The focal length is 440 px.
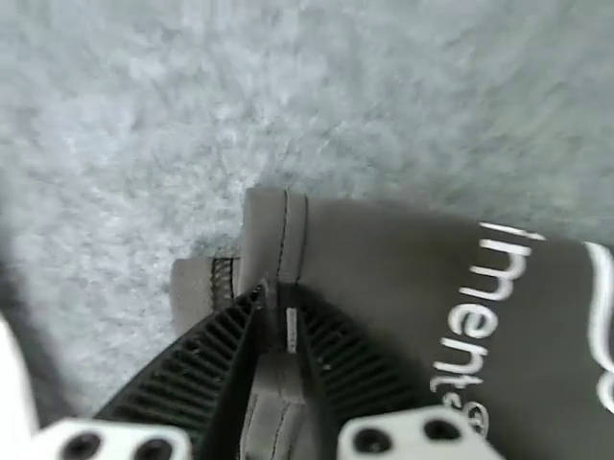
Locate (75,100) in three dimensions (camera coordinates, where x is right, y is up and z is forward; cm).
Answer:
(-5.7, 3.2, 11.4)

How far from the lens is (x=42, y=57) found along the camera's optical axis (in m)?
0.110

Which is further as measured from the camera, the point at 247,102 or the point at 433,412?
the point at 247,102

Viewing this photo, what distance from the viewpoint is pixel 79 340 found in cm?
14.0

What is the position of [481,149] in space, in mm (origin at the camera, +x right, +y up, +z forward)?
(51, 20, 121)

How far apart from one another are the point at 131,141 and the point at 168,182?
1.4 cm

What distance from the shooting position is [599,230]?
131 millimetres

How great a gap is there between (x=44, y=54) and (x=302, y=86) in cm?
6.5

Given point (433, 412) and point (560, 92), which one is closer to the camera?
point (433, 412)

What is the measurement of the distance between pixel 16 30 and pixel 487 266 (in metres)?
0.135

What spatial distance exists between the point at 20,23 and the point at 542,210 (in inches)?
5.86

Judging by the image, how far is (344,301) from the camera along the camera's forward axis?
11.9 cm

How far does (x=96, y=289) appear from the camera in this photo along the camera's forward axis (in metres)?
0.133

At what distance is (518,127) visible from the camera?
0.119 metres

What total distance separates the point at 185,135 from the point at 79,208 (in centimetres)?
3.8

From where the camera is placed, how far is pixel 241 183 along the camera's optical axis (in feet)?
0.401

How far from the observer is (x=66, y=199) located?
123 millimetres

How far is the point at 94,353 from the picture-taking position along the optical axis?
0.467 feet

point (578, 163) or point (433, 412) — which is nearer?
point (433, 412)

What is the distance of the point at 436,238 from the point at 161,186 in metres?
0.076

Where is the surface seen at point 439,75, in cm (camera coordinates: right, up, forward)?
(3.7, 3.9, 11.4)
